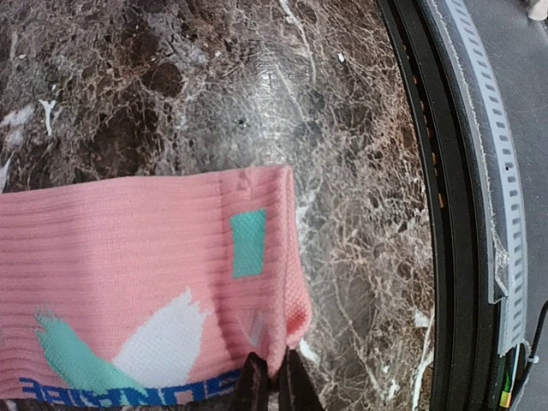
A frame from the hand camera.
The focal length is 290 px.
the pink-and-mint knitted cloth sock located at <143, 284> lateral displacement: 4 cm to the left
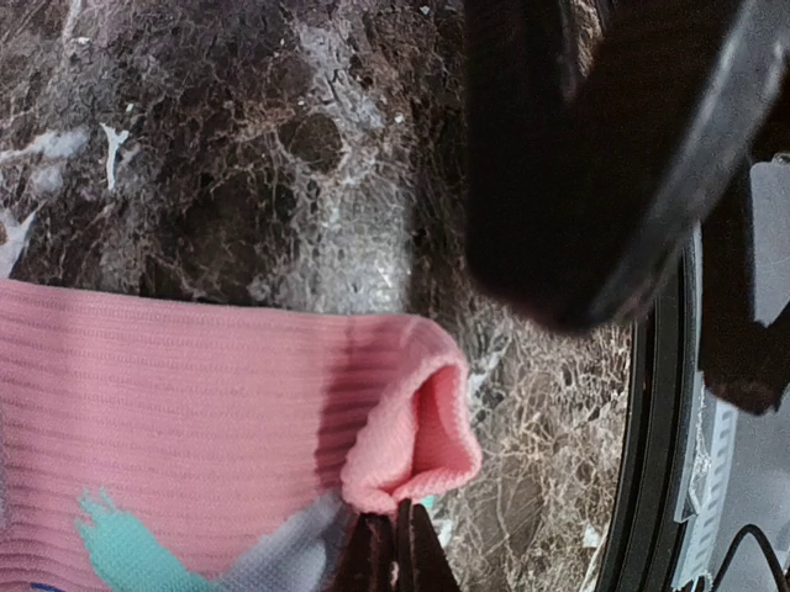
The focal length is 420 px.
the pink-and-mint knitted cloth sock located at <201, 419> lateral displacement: 4 cm to the left
